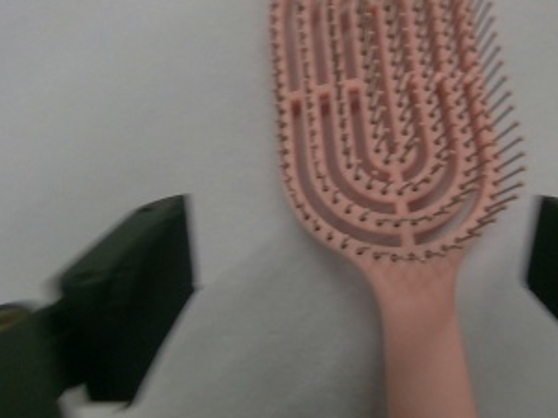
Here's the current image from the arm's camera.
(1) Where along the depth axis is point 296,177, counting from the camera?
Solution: 13.5cm, roughly.
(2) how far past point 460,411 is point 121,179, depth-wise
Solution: That's about 4.5cm.
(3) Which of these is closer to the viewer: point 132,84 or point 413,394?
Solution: point 413,394
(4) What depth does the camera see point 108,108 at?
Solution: About 15.8cm.
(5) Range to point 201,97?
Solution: 15.3cm.
